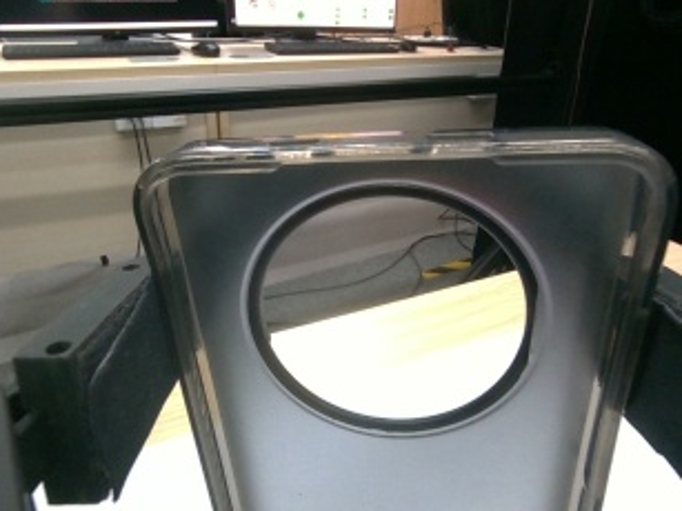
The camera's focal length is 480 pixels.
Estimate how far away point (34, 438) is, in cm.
6.3
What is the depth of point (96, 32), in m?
1.38
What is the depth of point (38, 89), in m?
0.88
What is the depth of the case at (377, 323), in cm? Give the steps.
Real size ≈ 7.7 cm
Edge pixels: (172, 328), (643, 318)
Apparent size = √((643 - 172)² + (328 - 318)²) = 471 px
Depth = focal length × real size / apparent size = 480 × 7.7 / 471 = 7.8 cm
